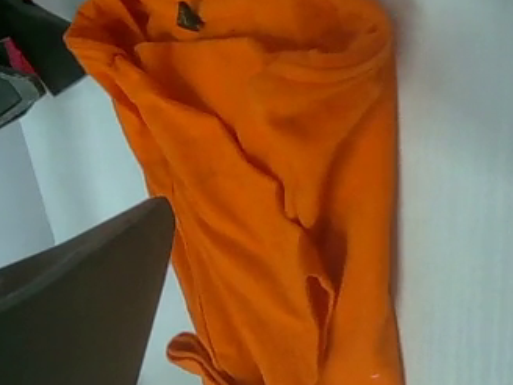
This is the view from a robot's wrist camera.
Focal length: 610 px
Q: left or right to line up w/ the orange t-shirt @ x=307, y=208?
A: left
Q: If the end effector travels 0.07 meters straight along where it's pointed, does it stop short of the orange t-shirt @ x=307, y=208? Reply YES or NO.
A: NO
